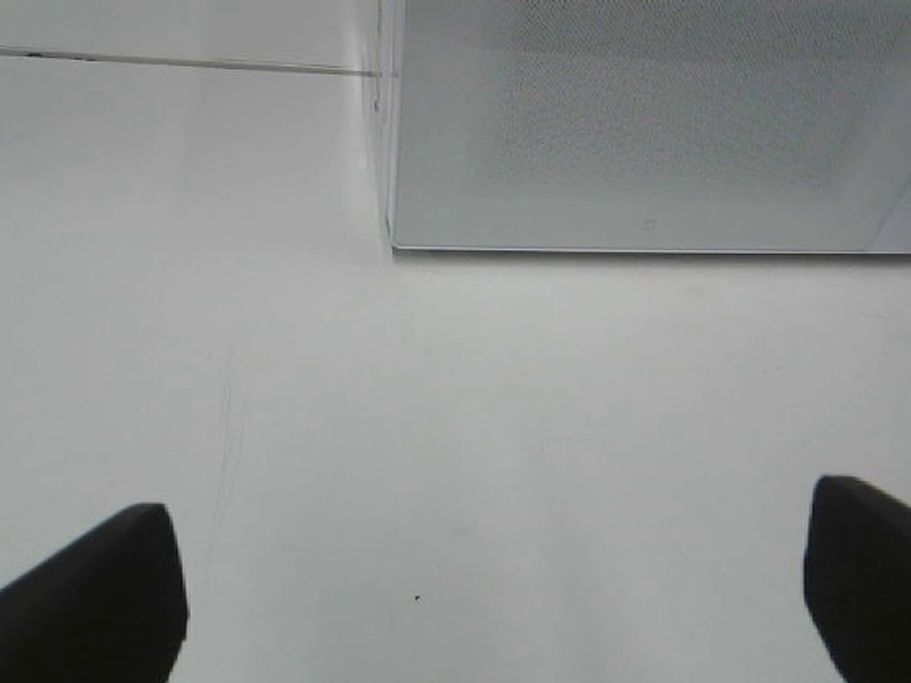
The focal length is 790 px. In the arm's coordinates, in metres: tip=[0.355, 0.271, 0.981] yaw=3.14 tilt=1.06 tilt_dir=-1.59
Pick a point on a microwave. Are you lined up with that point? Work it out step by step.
Microwave: pixel (543, 125)
Going straight down, the gripper lands: below the picture
Gap right in the picture ~ 0.033 m
Gap up in the picture ~ 0.334 m
Picture right, in the arm's axes = (cos(yaw), sin(yaw)) = (cos(3.14), sin(3.14)) = (-1.000, 0.002)
Picture up, in the arm's axes = (-sin(yaw), cos(yaw)) = (-0.002, -1.000)
Move = gap right * picture right + gap up * picture up = 0.033 * (-1.000, 0.002) + 0.334 * (-0.002, -1.000) = (-0.034, -0.334) m
Goal = tip + move = (0.355, 0.271) + (-0.034, -0.334) = (0.321, -0.063) m
Distance to move = sqrt((-0.034)**2 + (-0.334)**2) = 0.336 m
Lined up (within 0.02 m)? 0.336 >= 0.02, so no
